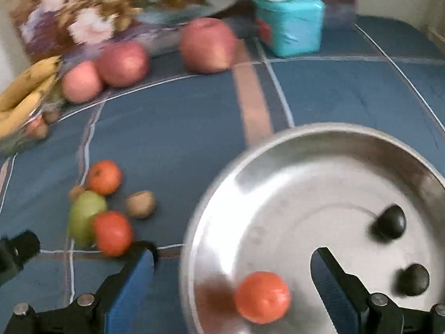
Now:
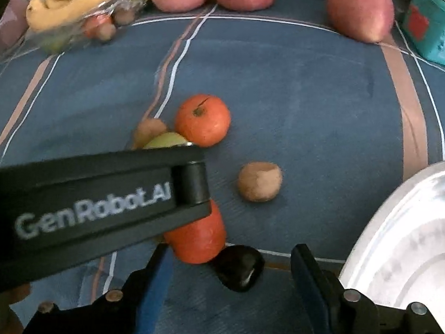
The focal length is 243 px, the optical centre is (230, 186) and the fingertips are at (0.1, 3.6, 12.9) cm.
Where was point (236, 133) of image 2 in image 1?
[128, 178]
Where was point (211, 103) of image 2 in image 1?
[104, 165]
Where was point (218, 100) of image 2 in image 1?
[109, 161]
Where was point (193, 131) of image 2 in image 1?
[97, 187]
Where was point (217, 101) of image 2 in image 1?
[108, 162]
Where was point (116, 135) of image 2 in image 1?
[60, 203]
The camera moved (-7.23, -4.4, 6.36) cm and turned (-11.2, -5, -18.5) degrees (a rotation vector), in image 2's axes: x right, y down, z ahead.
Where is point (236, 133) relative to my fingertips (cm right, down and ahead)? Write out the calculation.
Same point in image 1: (128, 178)
Lens distortion: too large to triangulate
Depth by eye ≈ 16.3 cm
Right of the camera = (x − centre x) × depth ÷ focal length = (236 − 230) × 16.3 ÷ 243 = 0.4 cm
Down from the camera = (y − centre y) × depth ÷ focal length = (133 − 186) × 16.3 ÷ 243 = -3.6 cm
From the fingertips = (right, down, depth) − fingertips = (0.4, -3.6, 16.3) − (0.1, 3.6, 12.9) = (0.3, -7.2, 3.4) cm
Would closing now pinch that exact spot? no
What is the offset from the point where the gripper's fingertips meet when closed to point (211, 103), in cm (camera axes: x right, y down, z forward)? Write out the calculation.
Same point in image 1: (104, 165)
Lens distortion: too large to triangulate
Depth by eye ≈ 14.7 cm
Right of the camera ≈ -1.2 cm
Down from the camera ≈ -5.2 cm
From the fingertips = (right, down, depth) − fingertips = (-1.2, -5.2, 14.7) − (0.1, 3.6, 12.9) = (-1.3, -8.8, 1.8) cm
Would closing now pinch that exact spot? no
